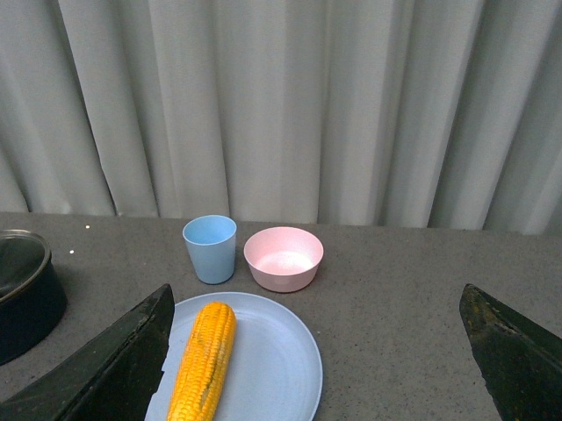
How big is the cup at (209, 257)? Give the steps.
Physical span ≈ 10.5 cm
Endpoints: (209, 215), (209, 283)
Span in pixels = 283 − 215 = 68 px
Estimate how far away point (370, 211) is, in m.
0.673
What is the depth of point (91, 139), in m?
0.628
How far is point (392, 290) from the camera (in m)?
0.518
